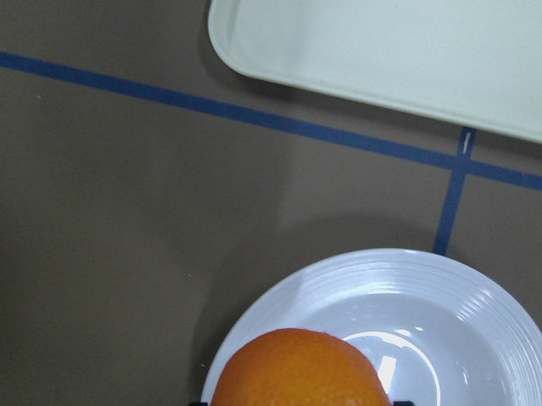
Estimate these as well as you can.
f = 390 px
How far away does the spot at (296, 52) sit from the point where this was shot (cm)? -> Close to 25.8 centimetres.
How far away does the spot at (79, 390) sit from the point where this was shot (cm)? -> Close to 26.2 centimetres.
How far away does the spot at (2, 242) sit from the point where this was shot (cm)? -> Close to 25.9 centimetres.
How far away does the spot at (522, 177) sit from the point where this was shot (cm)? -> Close to 26.6 centimetres.
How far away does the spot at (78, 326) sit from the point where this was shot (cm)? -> Close to 26.2 centimetres.
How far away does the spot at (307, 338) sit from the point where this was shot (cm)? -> Close to 15.6 centimetres.
